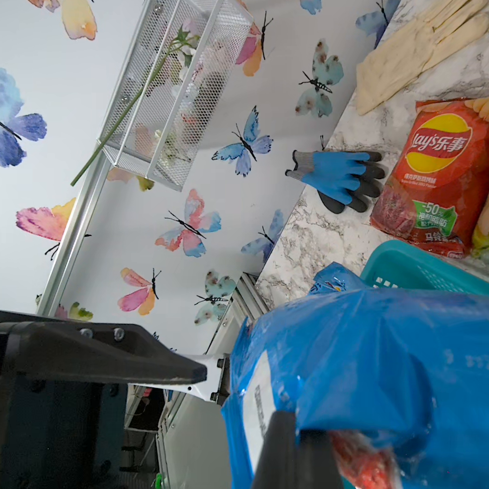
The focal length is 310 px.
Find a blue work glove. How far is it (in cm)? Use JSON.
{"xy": [342, 174], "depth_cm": 59.3}
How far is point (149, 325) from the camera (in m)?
0.757
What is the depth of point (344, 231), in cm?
58.4
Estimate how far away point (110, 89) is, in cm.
54.7
